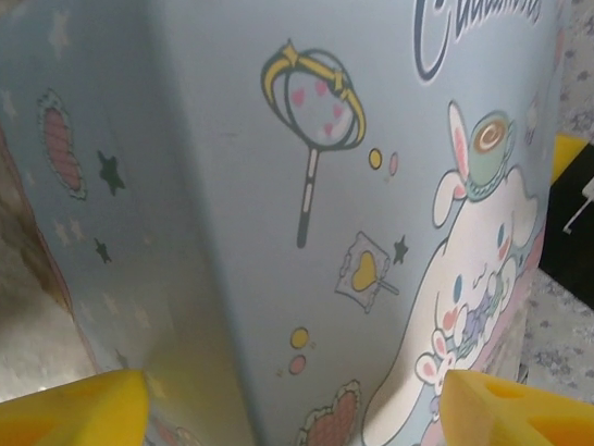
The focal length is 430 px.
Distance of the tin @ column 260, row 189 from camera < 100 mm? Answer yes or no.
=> Yes
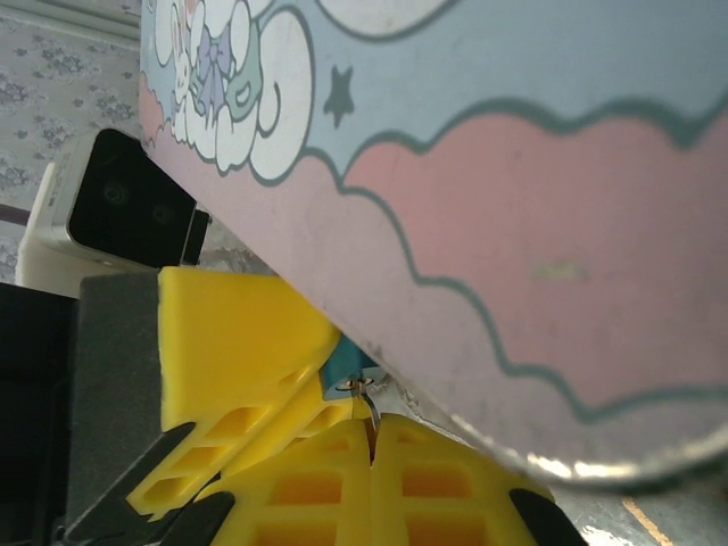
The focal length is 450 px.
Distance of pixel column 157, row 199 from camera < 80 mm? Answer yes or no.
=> No
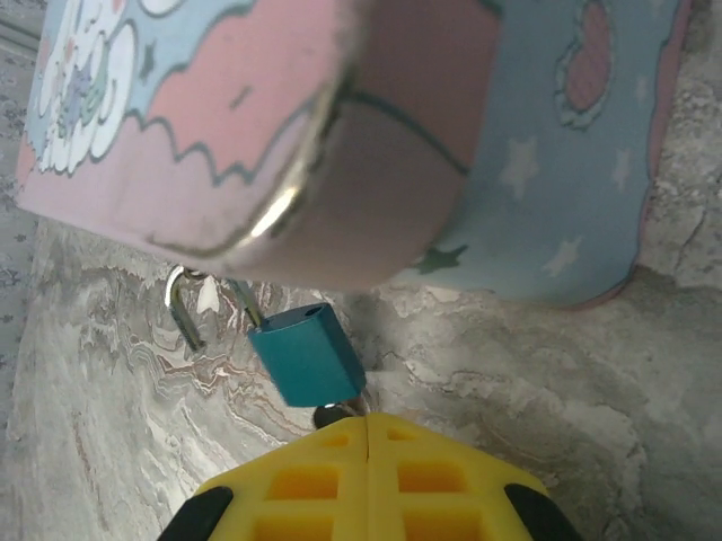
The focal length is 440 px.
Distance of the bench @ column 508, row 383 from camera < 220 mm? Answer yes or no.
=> Yes
